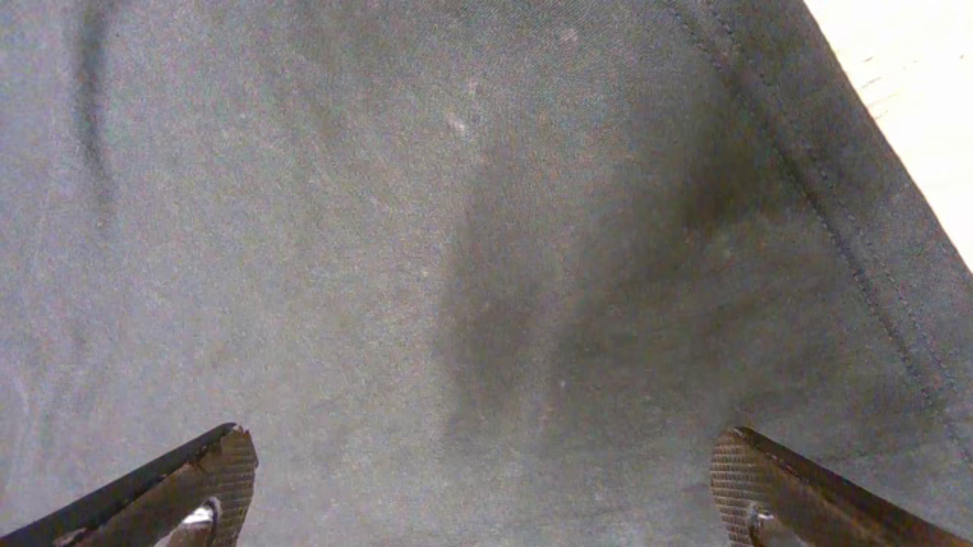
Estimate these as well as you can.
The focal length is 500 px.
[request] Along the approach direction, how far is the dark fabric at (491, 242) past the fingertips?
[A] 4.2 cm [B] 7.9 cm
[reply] B
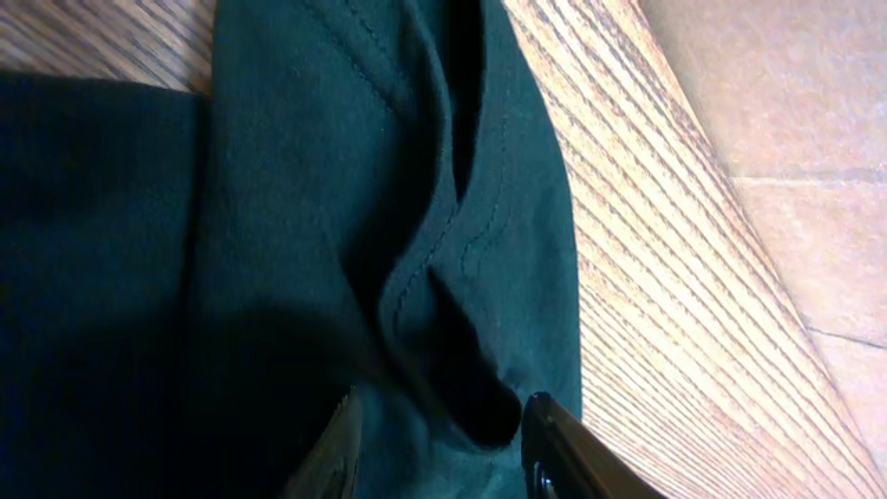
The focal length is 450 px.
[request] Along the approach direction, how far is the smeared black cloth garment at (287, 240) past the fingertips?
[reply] 1.6 cm
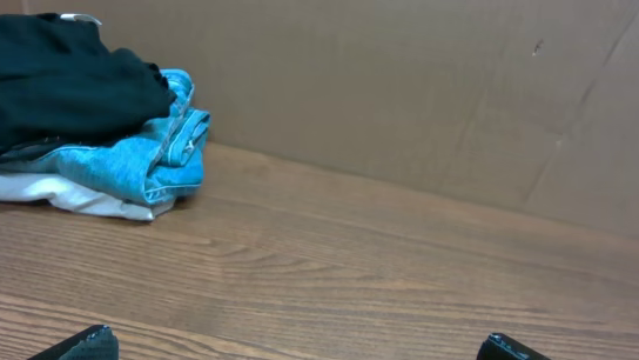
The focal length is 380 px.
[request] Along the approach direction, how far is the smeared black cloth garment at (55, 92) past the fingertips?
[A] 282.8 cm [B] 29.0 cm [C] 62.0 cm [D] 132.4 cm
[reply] B
